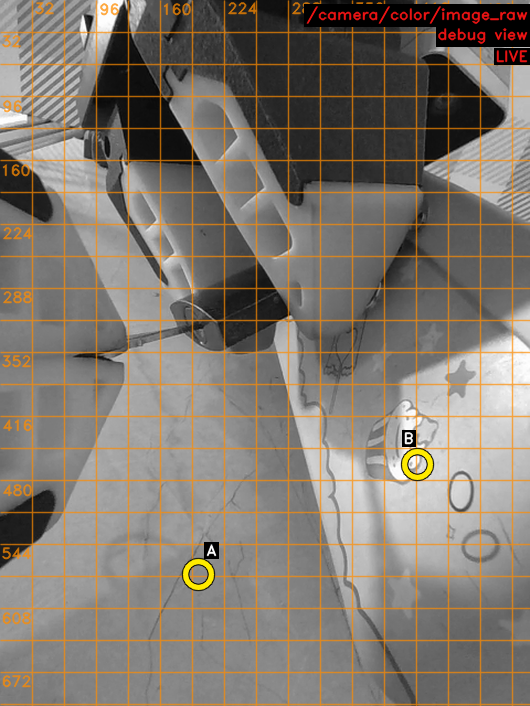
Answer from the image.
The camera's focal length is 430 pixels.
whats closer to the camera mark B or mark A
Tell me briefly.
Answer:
It looks like mark B is nearer.
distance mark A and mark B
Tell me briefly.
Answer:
Around 68 mm.
